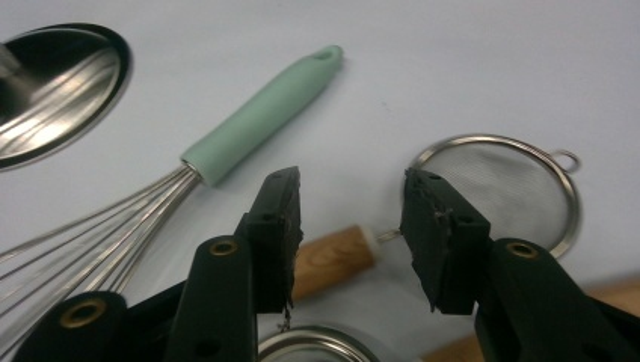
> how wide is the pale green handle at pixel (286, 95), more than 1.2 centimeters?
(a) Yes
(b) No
(a)
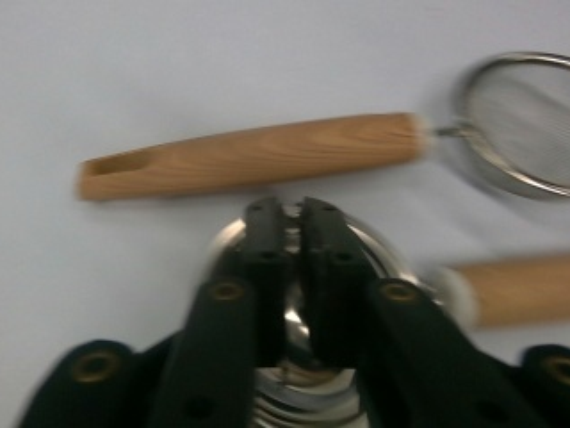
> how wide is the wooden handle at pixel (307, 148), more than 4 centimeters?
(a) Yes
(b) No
(b)
